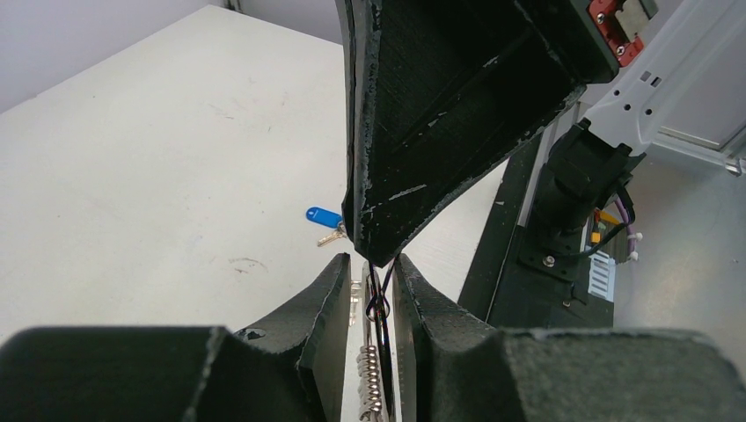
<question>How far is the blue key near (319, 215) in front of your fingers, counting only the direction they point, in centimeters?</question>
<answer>22.4 centimeters.</answer>
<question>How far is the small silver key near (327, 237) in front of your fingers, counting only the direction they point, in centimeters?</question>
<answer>19.1 centimeters.</answer>
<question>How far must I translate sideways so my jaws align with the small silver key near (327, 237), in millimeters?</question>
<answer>60 millimeters left.</answer>
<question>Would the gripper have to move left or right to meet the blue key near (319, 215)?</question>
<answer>Left.</answer>
